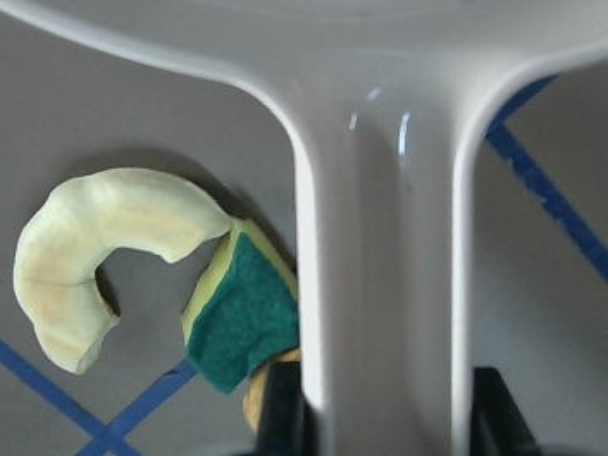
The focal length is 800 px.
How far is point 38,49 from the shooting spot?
315 millimetres

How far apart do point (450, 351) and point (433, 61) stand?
53 mm

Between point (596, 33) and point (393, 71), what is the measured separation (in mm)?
37

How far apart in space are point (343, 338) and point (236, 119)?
19.5 cm

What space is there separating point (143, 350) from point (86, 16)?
23.0 centimetres

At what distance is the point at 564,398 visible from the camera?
368 millimetres

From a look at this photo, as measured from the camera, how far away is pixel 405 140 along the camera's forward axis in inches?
5.69

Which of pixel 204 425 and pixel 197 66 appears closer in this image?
pixel 197 66

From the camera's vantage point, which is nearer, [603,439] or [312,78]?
[312,78]

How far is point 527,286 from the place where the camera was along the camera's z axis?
13.87 inches

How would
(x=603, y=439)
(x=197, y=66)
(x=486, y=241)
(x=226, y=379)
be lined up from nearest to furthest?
(x=197, y=66) → (x=226, y=379) → (x=486, y=241) → (x=603, y=439)

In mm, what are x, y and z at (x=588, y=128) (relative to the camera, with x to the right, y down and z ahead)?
(120, -42, 334)

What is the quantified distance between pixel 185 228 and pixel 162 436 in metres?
0.108

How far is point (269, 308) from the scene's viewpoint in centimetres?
31.9

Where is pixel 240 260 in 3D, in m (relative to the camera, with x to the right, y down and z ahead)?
(-0.025, 0.013, 0.316)

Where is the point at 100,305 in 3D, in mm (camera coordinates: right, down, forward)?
(-85, 33, 337)

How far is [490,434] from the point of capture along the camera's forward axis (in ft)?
0.415

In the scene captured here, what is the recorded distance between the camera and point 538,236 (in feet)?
1.135

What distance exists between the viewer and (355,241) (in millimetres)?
144

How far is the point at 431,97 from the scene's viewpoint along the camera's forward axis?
14.5cm

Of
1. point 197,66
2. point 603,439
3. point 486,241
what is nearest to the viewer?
point 197,66

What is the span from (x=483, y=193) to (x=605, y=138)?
0.184 ft

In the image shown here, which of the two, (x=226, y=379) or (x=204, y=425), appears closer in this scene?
(x=226, y=379)
